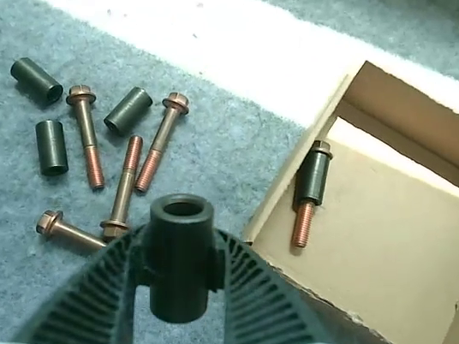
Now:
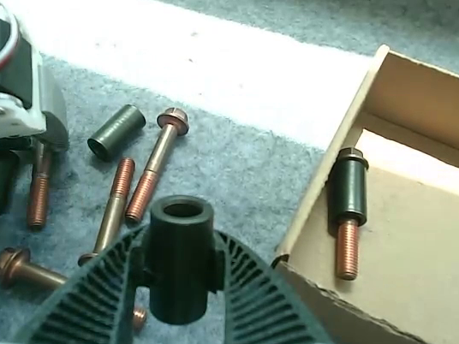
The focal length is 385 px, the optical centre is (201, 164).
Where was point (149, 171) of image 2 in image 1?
[154, 150]
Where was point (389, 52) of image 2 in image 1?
[366, 60]
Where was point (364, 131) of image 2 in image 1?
[338, 118]
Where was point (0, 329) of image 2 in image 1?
[45, 269]
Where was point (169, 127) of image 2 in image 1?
[172, 110]
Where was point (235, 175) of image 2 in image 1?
[224, 155]
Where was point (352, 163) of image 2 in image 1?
[319, 155]
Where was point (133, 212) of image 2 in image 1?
[141, 185]
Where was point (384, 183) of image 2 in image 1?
[344, 168]
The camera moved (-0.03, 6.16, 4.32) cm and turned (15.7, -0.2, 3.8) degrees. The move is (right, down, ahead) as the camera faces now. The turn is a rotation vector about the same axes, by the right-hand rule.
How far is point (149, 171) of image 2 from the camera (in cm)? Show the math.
Same point in image 1: (154, 150)
Lens distortion: small
Without the rotation = (154, 150) rotated by (-15.7, 0.2, -3.8) degrees = (157, 260)
Shift in y = 260 - 171 = 89 px
Pixels from centre = 260 - 164 = 96 px
Depth = (focal length · move down - pixels from centre · move ahead) / shift = (385 · 6.16 - 96 · 4.32) / 89 = (2371.6 - 414.72) / 89 = 1956.88 / 89 = 22.0 cm
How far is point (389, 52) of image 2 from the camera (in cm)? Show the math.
Same point in image 1: (366, 60)
Lens distortion: small
Without the rotation = (366, 60) rotated by (-15.7, 0.2, -3.8) degrees = (358, 158)
Shift in y = 158 - 52 = 106 px
Pixels from centre = 158 - 164 = -6 px
Depth = (focal length · move down - pixels from centre · move ahead) / shift = (385 · 6.16 - (-6) · 4.32) / 106 = (2371.6 - (-25.92)) / 106 = 2397.52 / 106 = 22.6 cm
